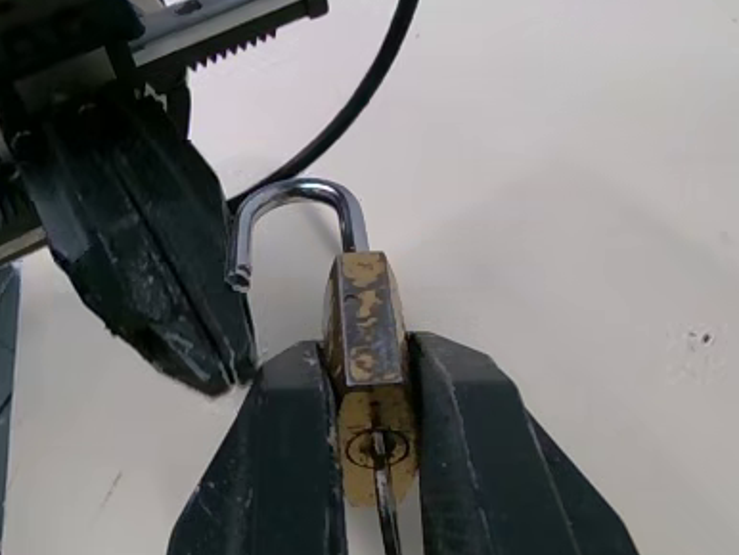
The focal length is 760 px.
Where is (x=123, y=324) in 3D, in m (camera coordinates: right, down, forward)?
(-0.036, 0.007, 0.105)

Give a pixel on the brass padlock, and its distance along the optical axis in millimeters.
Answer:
(364, 347), 93 millimeters

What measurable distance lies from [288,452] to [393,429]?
0.074 ft

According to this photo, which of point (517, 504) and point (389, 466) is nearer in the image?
point (517, 504)

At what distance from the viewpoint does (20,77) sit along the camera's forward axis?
5.21 inches

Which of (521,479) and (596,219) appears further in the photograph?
(596,219)

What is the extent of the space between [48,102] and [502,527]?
0.385ft

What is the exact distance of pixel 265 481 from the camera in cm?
6.7

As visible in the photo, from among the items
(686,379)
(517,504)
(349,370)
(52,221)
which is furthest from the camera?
(686,379)

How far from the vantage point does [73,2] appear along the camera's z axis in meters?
0.14

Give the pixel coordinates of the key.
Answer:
(389, 538)

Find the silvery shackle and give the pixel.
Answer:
(301,190)

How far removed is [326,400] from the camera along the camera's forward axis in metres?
0.08

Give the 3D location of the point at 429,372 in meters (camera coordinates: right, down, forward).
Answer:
(0.007, 0.011, 0.088)

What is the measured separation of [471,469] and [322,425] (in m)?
0.01

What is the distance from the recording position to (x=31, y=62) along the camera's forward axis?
0.13 meters

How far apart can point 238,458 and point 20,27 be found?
0.11 metres

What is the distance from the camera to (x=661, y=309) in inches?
9.03

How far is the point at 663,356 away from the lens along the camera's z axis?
0.22m

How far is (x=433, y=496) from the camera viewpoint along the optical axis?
0.250ft
